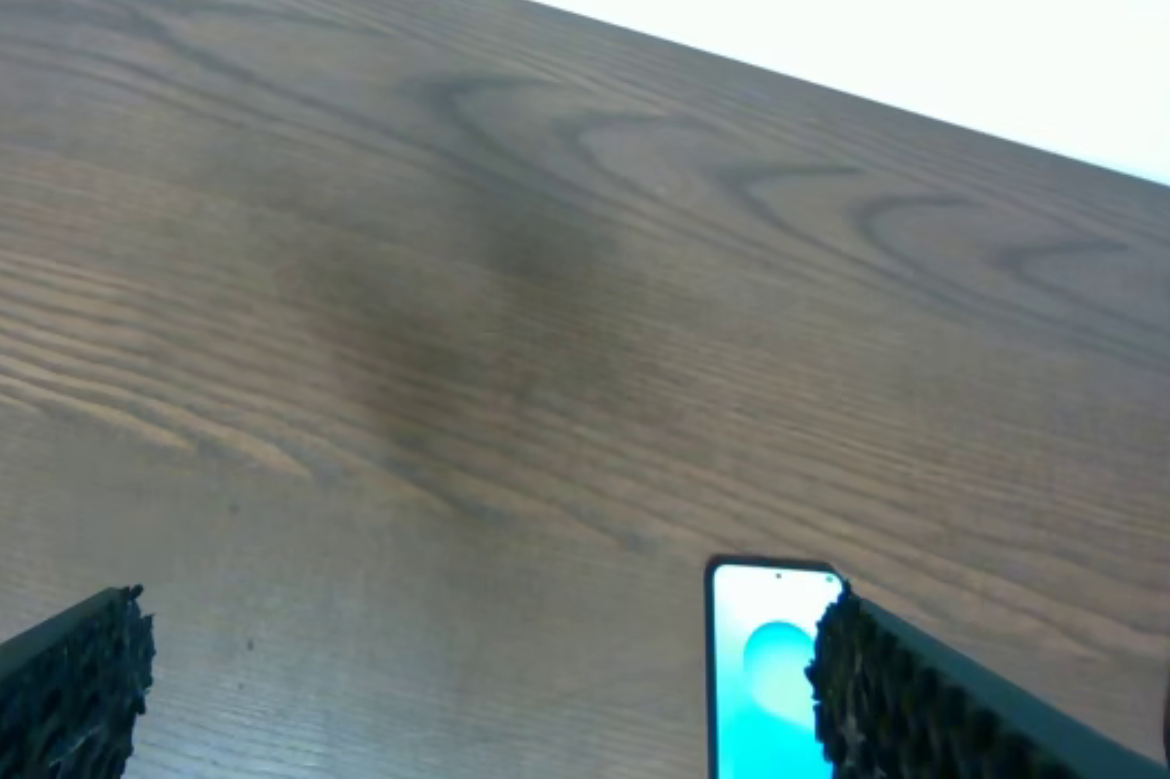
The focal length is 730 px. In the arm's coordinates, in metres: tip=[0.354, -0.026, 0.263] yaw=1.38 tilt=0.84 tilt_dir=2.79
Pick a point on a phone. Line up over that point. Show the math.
Phone: at (769, 592)
Where the gripper would land: (386, 649)
Offset right in the picture ≈ 0.194 m
Offset up in the picture ≈ 0.029 m
Picture right, in the arm's axes = (cos(yaw), sin(yaw)) = (cos(1.38), sin(1.38)) = (0.190, 0.982)
Picture up, in the arm's axes = (-sin(yaw), cos(yaw)) = (-0.982, 0.190)
Move = offset right × picture right + offset up × picture up = 0.194 × (0.190, 0.982) + 0.029 × (-0.982, 0.190) = (0.008, 0.196) m
New position = tip + move = (0.354, -0.026) + (0.008, 0.196) = (0.362, 0.170) m
Distance to move = √(0.008² + 0.196²) = 0.196 m
Lined up before the move (within 0.02 m)? 0.196 ≥ 0.02, so no
